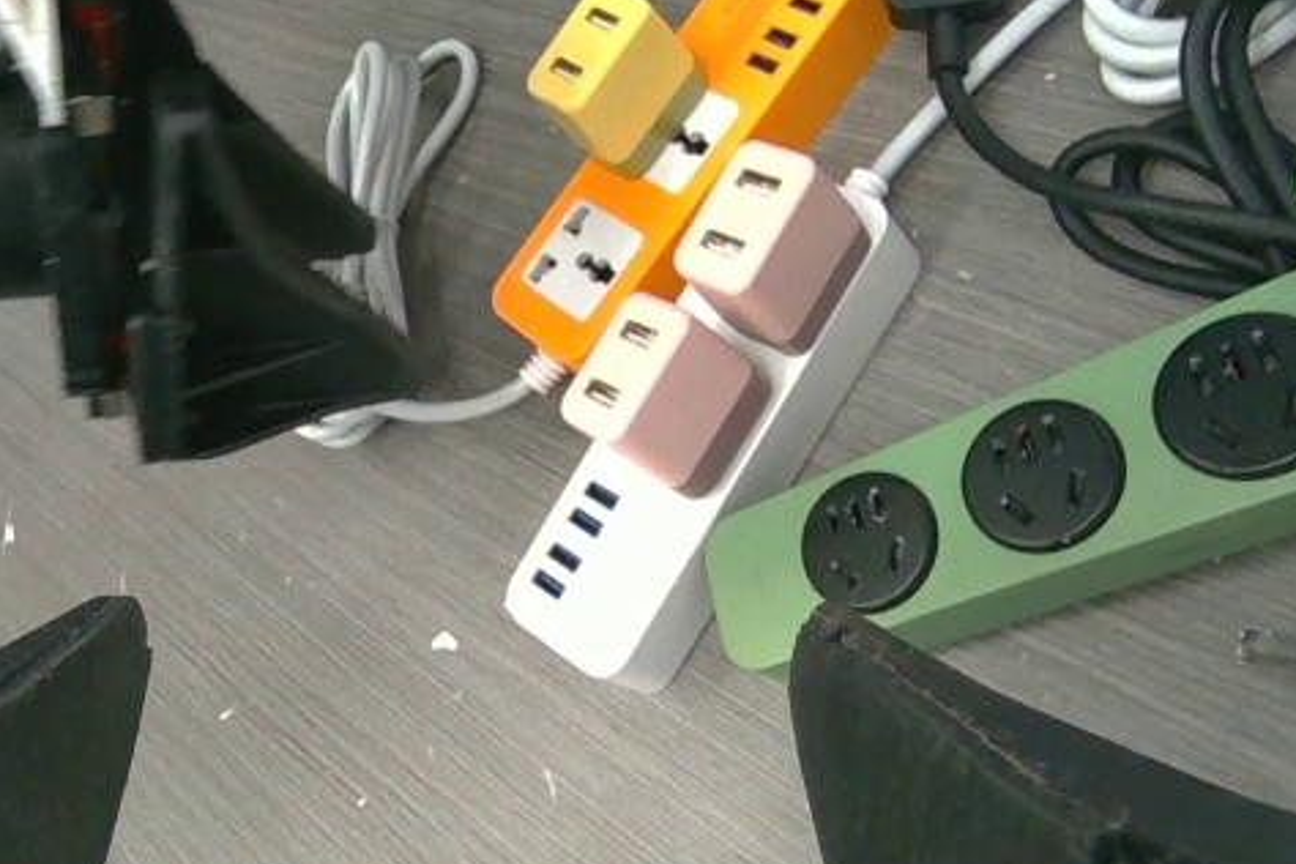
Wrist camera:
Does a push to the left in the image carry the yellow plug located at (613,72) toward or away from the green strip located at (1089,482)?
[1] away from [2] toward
[1]

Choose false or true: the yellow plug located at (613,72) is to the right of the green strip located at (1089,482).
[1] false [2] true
[1]

